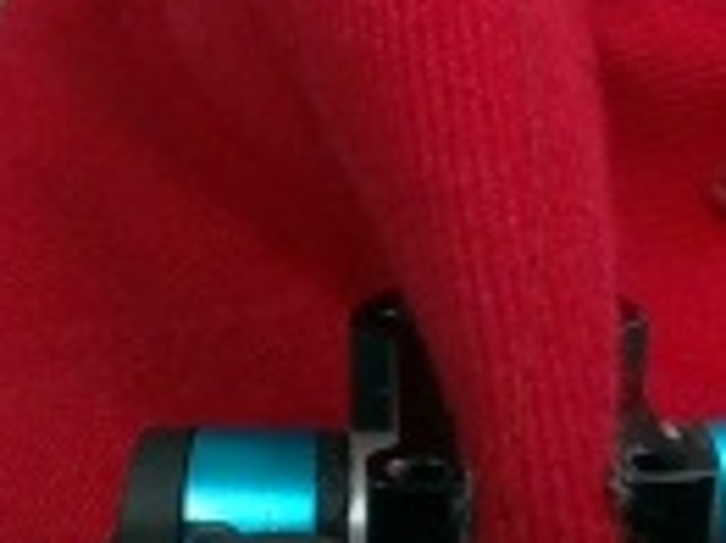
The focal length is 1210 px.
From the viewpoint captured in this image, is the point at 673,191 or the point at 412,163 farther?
the point at 673,191

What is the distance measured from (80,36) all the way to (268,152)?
0.050 meters

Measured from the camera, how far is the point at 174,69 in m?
0.141

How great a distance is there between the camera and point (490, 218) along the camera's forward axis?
8.7cm

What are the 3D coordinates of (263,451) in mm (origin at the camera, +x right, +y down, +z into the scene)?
(-7, 13, 86)

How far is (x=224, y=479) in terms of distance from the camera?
0.273 ft

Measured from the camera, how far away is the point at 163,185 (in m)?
0.135

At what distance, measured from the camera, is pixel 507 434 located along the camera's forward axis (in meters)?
0.083

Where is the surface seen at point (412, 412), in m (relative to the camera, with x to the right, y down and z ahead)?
(0.004, 0.011, 0.092)

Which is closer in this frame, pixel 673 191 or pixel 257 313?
pixel 257 313

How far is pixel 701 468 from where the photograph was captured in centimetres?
8.2

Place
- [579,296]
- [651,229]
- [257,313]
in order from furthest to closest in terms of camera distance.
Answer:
[651,229], [257,313], [579,296]

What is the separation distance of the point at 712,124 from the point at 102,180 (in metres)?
0.076

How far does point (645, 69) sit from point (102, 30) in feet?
0.228

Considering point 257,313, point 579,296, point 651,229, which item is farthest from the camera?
point 651,229

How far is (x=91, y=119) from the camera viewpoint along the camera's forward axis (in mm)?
148

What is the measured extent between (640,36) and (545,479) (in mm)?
90

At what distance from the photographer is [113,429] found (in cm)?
11.7

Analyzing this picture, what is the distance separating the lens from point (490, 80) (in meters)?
0.091

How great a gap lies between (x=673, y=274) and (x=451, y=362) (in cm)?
7.3

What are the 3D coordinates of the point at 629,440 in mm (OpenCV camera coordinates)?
(19, 12, 85)

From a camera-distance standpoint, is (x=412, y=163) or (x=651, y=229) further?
(x=651, y=229)

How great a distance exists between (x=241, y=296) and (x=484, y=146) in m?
0.041
